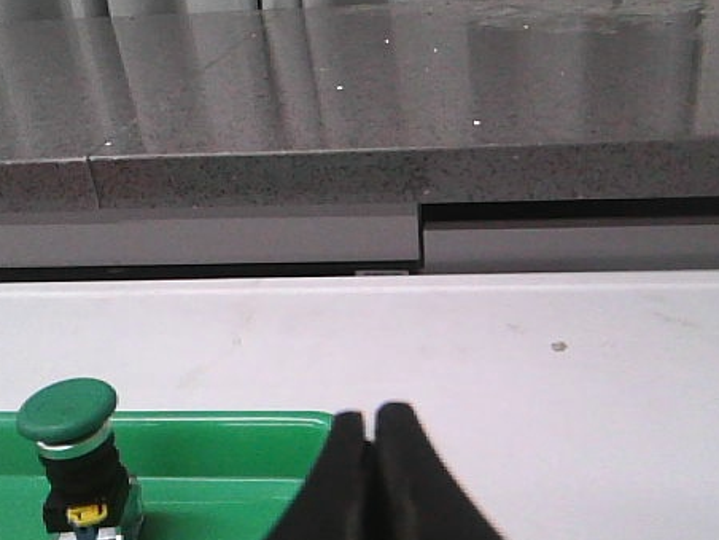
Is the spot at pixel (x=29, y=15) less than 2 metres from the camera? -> yes
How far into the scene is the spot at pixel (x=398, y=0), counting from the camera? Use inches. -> Around 38.6 inches.
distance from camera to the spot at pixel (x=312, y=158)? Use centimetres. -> I'd say 51.9 centimetres.
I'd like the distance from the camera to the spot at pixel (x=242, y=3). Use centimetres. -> 100.9 centimetres, roughly.
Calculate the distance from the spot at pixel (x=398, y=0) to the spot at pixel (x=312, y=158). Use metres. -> approx 0.537 metres
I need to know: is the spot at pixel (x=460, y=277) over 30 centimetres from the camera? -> yes
